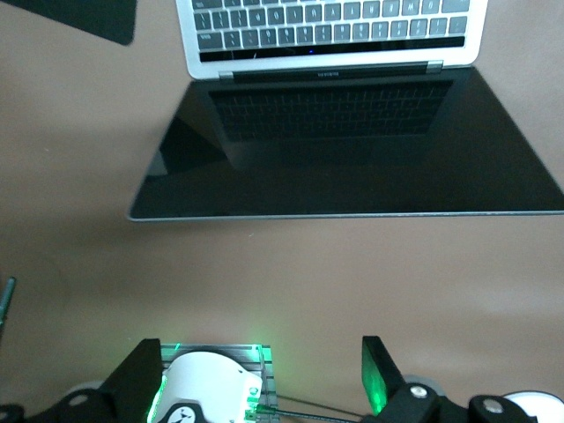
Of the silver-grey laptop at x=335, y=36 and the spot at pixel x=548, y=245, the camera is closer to the silver-grey laptop at x=335, y=36.
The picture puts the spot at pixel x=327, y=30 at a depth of 34.5 centimeters.
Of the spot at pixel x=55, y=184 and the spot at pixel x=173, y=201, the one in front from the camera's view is the spot at pixel x=173, y=201.
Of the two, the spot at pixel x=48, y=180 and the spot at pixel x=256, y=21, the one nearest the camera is the spot at pixel x=256, y=21.
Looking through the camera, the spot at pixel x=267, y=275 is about 49.1 centimeters away.
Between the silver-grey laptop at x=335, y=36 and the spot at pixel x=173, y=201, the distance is 24.1 centimeters.
